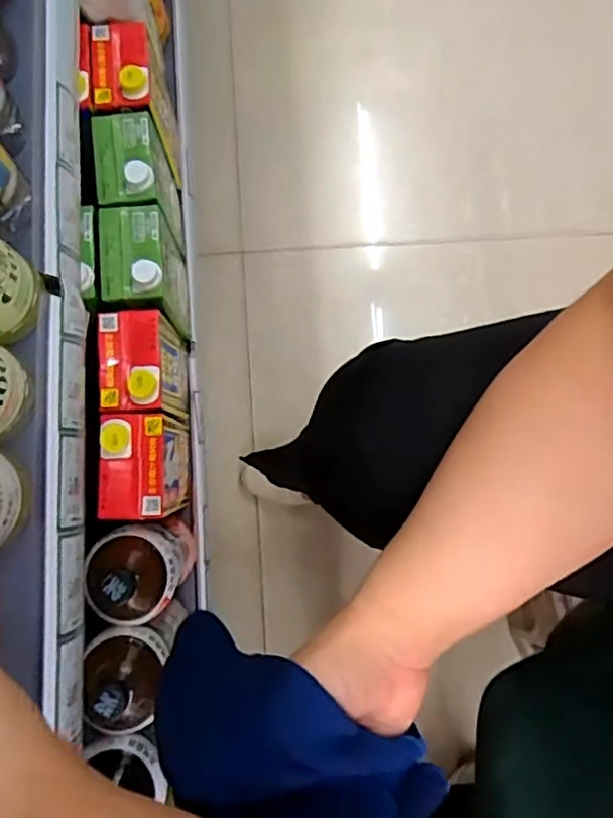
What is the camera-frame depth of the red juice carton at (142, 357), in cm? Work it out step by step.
Edges: (142, 309), (142, 412)
Real span across the line of sight: about 10.7 cm
Span in pixels = 412 - 309 = 103 px
Focal length: about 620 px
Distance from the camera = focal length * real span / span in pixels = 620 * 10.7 / 103 = 64.4 cm
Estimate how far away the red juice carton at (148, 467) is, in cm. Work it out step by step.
Edges: (142, 413), (142, 522)
Real span across the line of sight: about 10.9 cm
Span in pixels = 522 - 413 = 109 px
Distance from the camera = focal length * real span / span in pixels = 620 * 10.9 / 109 = 62.0 cm
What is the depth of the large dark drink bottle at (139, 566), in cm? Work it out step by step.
Edges: (84, 564), (195, 564)
Real span across the line of sight: about 10.6 cm
Span in pixels = 195 - 84 = 111 px
Distance from the camera = focal length * real span / span in pixels = 620 * 10.6 / 111 = 59.2 cm
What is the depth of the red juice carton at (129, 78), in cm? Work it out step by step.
Edges: (87, 24), (171, 136)
Real span across the line of sight: about 15.6 cm
Span in pixels = sqrt((171 - 87)^2 + (136 - 24)^2) = 140 px
Distance from the camera = focal length * real span / span in pixels = 620 * 15.6 / 140 = 69.1 cm
